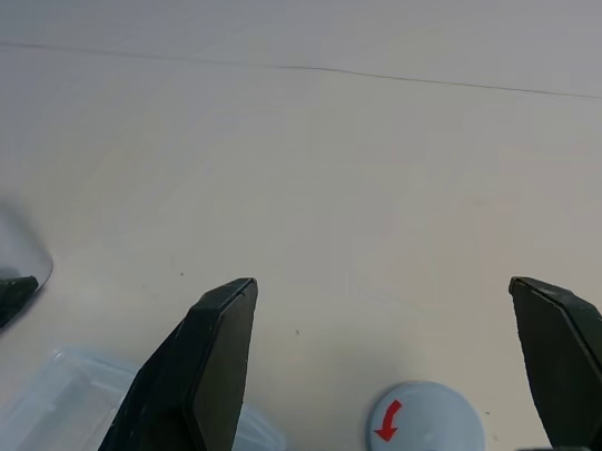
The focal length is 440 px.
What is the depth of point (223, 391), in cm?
9.8
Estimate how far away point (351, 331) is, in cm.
23.7
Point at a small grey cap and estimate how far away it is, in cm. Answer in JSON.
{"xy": [418, 418], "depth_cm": 18.8}
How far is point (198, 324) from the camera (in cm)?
10.0
